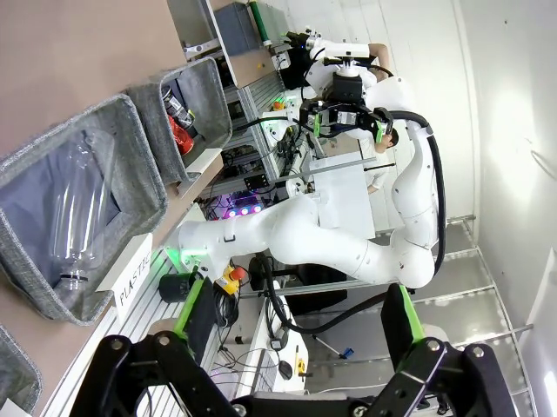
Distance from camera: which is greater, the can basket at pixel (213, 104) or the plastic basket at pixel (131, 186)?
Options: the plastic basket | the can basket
the can basket
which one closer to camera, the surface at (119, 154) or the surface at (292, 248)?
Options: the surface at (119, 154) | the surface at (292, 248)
the surface at (119, 154)
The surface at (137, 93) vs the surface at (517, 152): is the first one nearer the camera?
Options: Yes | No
Yes
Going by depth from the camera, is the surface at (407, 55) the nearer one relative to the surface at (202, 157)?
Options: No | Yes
No
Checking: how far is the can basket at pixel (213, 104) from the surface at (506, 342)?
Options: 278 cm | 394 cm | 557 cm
278 cm
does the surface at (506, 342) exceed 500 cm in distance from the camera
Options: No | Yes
No
